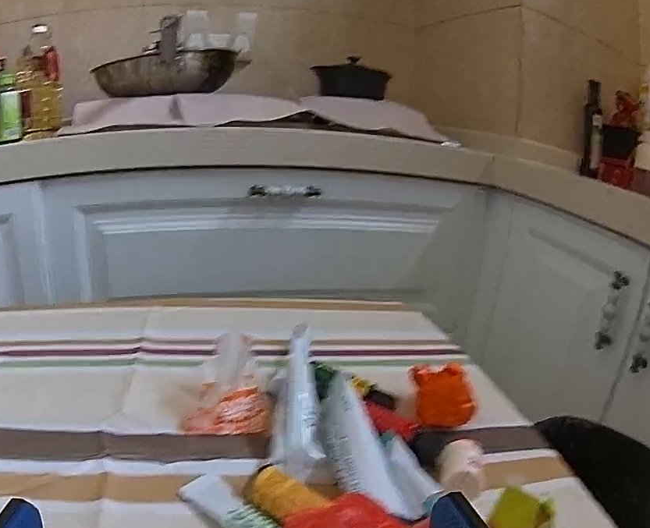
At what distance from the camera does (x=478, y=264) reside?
953 millimetres

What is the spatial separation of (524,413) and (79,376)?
2.490 ft

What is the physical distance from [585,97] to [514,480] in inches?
41.43

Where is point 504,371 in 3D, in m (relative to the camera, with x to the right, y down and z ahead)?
(0.353, 0.189, 0.867)

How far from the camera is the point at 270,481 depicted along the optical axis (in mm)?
216

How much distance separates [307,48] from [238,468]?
1.252 metres

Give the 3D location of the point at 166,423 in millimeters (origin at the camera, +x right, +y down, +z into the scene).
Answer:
(-101, 101, 283)

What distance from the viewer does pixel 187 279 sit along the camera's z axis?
781 mm

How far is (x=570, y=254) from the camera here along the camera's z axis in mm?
716

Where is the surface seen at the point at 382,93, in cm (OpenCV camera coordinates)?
(14.6, -40.2, 107.4)

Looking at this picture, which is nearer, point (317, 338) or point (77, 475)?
point (77, 475)

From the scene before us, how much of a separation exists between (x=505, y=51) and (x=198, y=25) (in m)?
0.726

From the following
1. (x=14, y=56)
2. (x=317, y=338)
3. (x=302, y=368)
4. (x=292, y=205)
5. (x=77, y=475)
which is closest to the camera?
(x=77, y=475)

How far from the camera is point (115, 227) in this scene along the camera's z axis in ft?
2.359

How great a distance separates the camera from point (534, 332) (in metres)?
0.796

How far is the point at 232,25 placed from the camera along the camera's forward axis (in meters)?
1.120

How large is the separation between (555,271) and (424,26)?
89.4 centimetres

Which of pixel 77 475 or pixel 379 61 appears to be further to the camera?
pixel 379 61

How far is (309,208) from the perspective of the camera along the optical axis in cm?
81.2

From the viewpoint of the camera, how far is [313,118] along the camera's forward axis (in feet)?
2.662

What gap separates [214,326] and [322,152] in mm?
429

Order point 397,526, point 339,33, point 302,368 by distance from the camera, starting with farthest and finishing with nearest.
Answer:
point 339,33 > point 302,368 > point 397,526

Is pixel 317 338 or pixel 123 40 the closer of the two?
pixel 317 338
